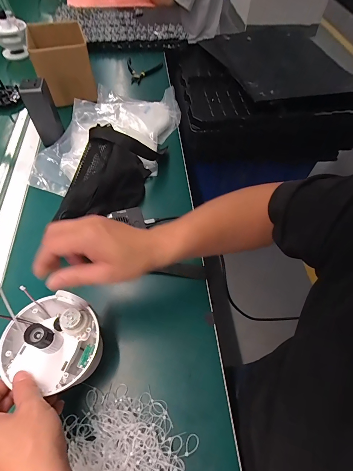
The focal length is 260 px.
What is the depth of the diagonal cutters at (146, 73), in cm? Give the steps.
Edge pixels: (127, 66), (163, 66)
Real span ≈ 10.8 cm
Span in pixels = 163 - 127 = 36 px
Depth = focal length × real span / span in pixels = 260 × 10.8 / 36 = 78.0 cm
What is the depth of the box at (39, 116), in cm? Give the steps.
Edge pixels: (26, 79), (53, 144)
Real span ≈ 15.2 cm
Span in pixels = √((53 - 26)² + (144 - 79)²) = 70 px
Depth = focal length × real span / span in pixels = 260 × 15.2 / 70 = 56.5 cm
